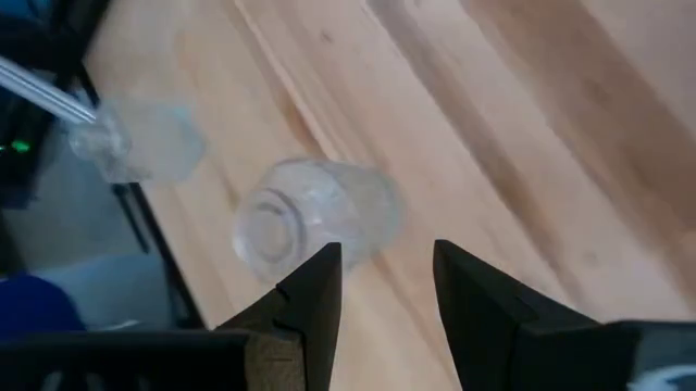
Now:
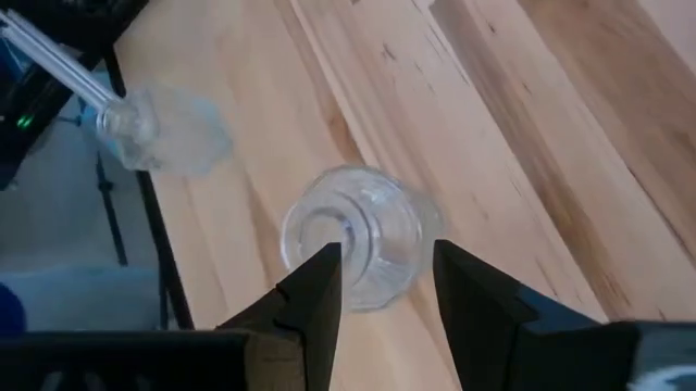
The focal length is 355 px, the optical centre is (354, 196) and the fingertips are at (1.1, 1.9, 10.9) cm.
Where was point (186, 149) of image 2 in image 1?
[161, 156]
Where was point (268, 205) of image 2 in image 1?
[245, 198]
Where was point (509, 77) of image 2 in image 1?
[438, 51]
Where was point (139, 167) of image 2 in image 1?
[121, 181]
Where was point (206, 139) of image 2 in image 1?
[178, 144]
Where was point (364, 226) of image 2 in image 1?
[299, 216]
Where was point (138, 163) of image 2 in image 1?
[118, 176]
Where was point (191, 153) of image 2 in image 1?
[168, 159]
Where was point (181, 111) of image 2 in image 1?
[151, 120]
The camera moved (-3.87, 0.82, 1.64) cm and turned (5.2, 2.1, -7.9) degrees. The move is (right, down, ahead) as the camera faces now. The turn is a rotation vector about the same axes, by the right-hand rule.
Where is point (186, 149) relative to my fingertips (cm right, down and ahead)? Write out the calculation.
In image 1: (161, 156)
Lens distortion: small
Corrected for the turn = (161, 156) rotated by (-5.2, -2.1, 7.9) degrees = (151, 161)
Parallax in x = 151 - 186 = -35 px
Pixels from centre = 151 - 354 = -203 px
Depth = (focal length * move right - pixels from centre * move ahead) / parallax = (355 * (-3.87) - (-203) * 1.64) / (-35) = (-1373.85 - (-332.92)) / (-35) = -1040.93 / (-35) = 29.7 cm
Right of the camera = (x - centre x) * depth / focal length = (186 - 354) * 29.7 / 355 = -14.1 cm
Down from the camera = (y - centre y) * depth / focal length = (149 - 196) * 29.7 / 355 = -3.9 cm
From the fingertips = (right, down, depth) - fingertips = (-14.1, -3.9, 29.7) - (1.1, 1.9, 10.9) = (-15.2, -5.8, 18.8) cm
Between the fingers? no
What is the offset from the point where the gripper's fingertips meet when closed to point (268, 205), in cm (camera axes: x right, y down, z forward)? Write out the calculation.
In image 1: (245, 198)
Lens distortion: small
Corrected for the turn = (245, 198) rotated by (-5.2, -2.1, 7.9) degrees = (229, 214)
Parallax in x = 229 - 268 = -39 px
Pixels from centre = 229 - 354 = -125 px
Depth = (focal length * move right - pixels from centre * move ahead) / parallax = (355 * (-3.87) - (-125) * 1.64) / (-39) = (-1373.85 - (-205)) / (-39) = -1168.85 / (-39) = 30.0 cm
Right of the camera = (x - centre x) * depth / focal length = (268 - 354) * 30.0 / 355 = -7.3 cm
Down from the camera = (y - centre y) * depth / focal length = (205 - 196) * 30.0 / 355 = 0.8 cm
From the fingertips = (right, down, depth) - fingertips = (-7.3, 0.8, 30.0) - (1.1, 1.9, 10.9) = (-8.4, -1.1, 19.1) cm
Between the fingers? no
